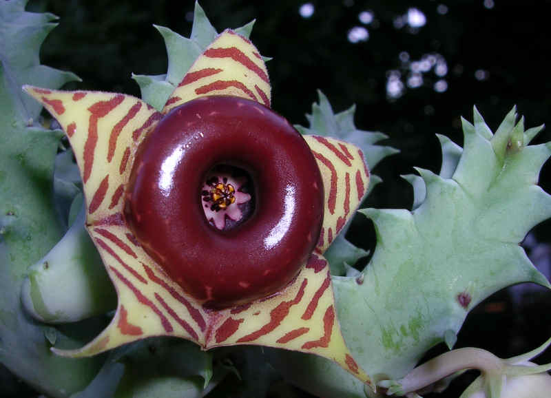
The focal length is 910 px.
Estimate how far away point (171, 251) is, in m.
0.11
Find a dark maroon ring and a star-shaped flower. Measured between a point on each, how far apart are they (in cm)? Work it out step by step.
Dark maroon ring: at (184, 216), depth ≈ 10.9 cm
Star-shaped flower: at (142, 275), depth ≈ 11.0 cm
Gap across the image ≈ 0.9 cm
Depth gap = 11.0 − 10.9 = 0.1 cm
Straight-line distance = √(gap across the image² + depth gap²) = √(0.9² + 0.1²) = 0.9 cm
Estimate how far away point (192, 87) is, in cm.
12.3
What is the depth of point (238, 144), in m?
0.11
